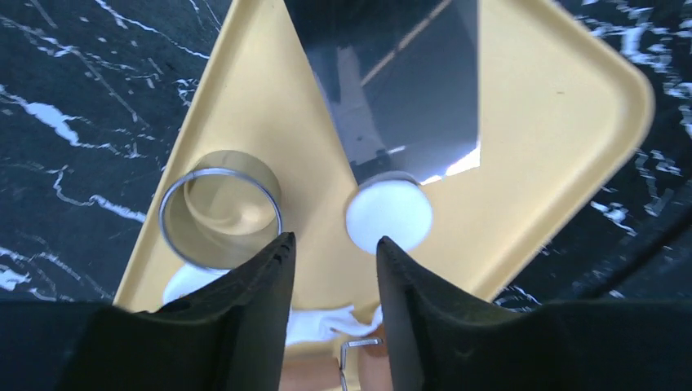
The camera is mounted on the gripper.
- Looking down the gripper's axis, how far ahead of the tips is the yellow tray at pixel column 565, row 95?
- I'd say 8.5 cm.
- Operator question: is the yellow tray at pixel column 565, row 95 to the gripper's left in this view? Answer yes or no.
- No.
